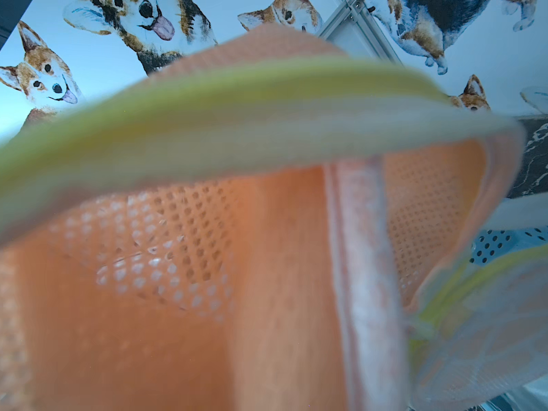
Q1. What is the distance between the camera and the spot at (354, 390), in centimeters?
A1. That's 6.3 cm.

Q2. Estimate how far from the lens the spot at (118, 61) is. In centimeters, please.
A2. The spot at (118, 61) sits about 60.0 cm away.

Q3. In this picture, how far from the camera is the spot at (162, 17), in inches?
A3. I'd estimate 23.2 in.

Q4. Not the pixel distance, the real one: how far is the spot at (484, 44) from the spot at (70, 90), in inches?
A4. My estimate is 37.7 in.

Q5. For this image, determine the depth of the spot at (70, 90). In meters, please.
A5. It's about 0.602 m away.

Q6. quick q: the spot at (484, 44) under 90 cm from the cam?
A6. yes

